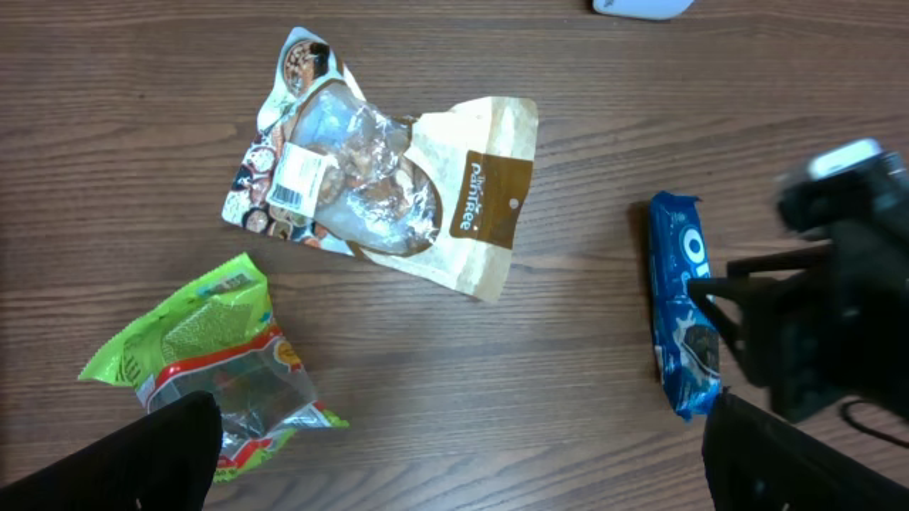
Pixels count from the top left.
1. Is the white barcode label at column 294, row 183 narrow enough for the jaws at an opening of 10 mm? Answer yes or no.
No
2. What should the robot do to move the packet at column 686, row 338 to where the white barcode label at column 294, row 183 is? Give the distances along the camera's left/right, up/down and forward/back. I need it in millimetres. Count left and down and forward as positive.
(+309, -121, -36)
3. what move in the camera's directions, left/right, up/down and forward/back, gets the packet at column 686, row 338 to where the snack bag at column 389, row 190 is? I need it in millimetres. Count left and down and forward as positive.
(+240, -118, -23)
